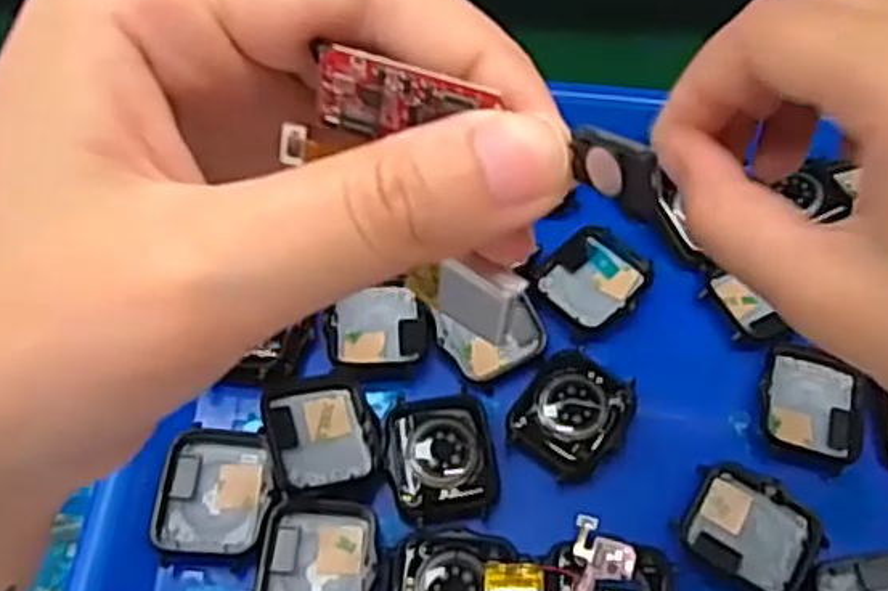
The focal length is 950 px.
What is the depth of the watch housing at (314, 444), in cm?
32.9
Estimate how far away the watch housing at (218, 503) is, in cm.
31.9
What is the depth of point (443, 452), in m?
0.32
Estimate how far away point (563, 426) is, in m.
0.34
